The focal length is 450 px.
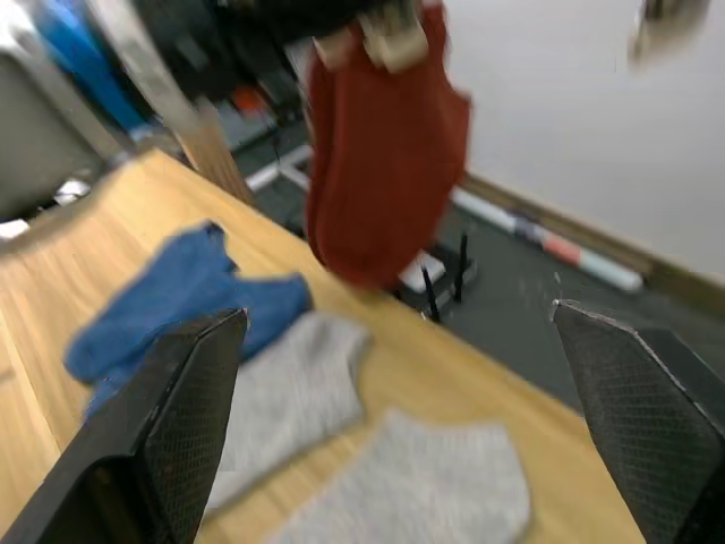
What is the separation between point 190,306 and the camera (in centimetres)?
37.4

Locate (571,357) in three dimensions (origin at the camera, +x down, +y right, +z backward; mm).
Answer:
(19, 46, -98)

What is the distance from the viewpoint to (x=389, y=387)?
0.313 m

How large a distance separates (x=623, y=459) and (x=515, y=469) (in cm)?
19.7

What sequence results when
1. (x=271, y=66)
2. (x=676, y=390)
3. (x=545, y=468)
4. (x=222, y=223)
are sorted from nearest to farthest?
(x=676, y=390)
(x=271, y=66)
(x=545, y=468)
(x=222, y=223)

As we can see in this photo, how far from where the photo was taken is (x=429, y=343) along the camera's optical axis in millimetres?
329

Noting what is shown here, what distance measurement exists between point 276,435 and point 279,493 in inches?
1.41

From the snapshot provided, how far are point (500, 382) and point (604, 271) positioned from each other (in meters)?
0.918

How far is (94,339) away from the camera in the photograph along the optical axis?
1.240ft

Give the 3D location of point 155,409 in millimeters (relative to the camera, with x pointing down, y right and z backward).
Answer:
(19, -29, -62)

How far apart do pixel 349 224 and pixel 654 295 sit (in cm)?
100.0

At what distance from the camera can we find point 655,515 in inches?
2.70

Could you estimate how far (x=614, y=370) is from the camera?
0.262ft

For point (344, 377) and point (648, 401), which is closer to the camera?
point (648, 401)

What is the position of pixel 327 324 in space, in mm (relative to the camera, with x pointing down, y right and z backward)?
(42, -28, -351)

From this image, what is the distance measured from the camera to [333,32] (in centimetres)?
18.3

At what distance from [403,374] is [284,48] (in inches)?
8.78

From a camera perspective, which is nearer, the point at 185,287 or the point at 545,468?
the point at 545,468

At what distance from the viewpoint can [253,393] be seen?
0.322m

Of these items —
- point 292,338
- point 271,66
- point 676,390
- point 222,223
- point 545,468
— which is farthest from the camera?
point 222,223

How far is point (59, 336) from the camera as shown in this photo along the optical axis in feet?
1.399

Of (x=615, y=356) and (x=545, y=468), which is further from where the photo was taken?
(x=545, y=468)

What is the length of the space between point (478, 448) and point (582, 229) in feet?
3.220
